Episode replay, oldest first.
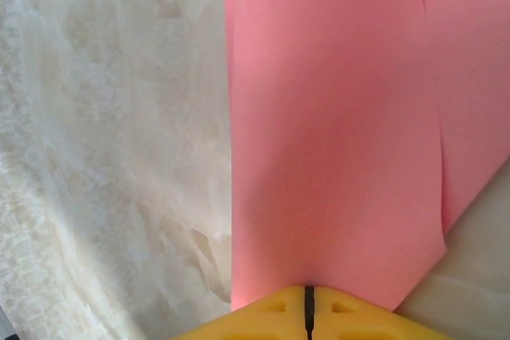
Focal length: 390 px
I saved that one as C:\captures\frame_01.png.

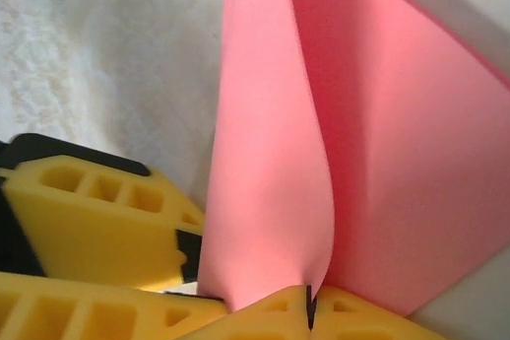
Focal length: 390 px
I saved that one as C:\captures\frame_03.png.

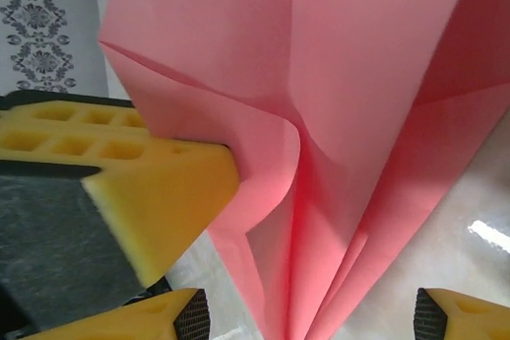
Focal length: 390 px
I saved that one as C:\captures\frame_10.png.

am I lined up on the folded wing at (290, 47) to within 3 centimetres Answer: no
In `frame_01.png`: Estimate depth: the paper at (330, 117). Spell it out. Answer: eight centimetres
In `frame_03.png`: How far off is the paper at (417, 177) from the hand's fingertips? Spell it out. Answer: five centimetres
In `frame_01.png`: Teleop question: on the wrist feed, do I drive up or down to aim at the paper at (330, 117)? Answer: up
